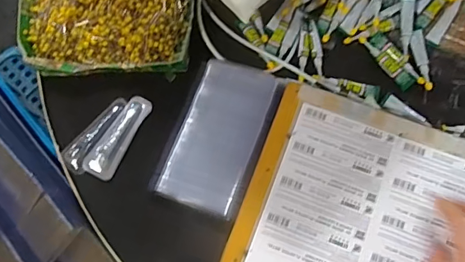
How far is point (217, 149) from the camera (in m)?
0.49
